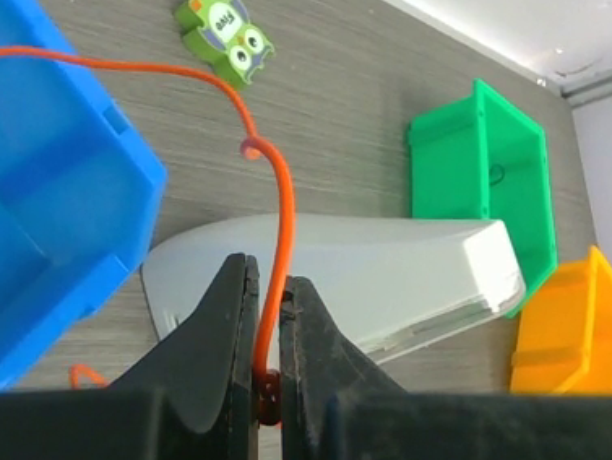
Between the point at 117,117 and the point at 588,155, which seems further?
the point at 588,155

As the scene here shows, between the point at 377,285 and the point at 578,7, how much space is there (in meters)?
0.598

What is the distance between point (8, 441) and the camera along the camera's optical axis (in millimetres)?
33

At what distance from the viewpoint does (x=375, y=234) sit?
330 millimetres

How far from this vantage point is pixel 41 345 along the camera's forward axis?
0.301 meters

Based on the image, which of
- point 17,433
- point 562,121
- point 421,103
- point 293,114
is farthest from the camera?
point 562,121

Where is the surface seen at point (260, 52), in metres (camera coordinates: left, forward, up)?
(0.033, 0.500, 0.128)

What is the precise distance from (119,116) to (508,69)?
0.661m

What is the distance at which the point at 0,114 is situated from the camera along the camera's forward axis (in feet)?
1.008

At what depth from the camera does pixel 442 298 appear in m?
0.308

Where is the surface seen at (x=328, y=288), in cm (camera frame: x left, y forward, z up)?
(-1.1, 33.7, -2.8)

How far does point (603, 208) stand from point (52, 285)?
827mm

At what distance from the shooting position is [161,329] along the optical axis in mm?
405

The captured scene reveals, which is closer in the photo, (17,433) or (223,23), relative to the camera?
(17,433)

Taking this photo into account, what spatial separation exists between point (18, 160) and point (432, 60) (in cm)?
49.6

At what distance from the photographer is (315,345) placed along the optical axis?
96 mm

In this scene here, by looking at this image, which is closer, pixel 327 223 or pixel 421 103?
pixel 327 223

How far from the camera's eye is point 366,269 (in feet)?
1.066

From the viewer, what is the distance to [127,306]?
39.9 cm

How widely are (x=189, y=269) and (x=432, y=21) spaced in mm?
471

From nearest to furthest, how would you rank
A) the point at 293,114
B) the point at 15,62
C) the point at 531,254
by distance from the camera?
the point at 15,62, the point at 293,114, the point at 531,254

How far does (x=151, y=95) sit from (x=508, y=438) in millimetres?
434

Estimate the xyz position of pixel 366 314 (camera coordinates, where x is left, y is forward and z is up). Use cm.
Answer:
(-2.8, 32.9, -3.9)
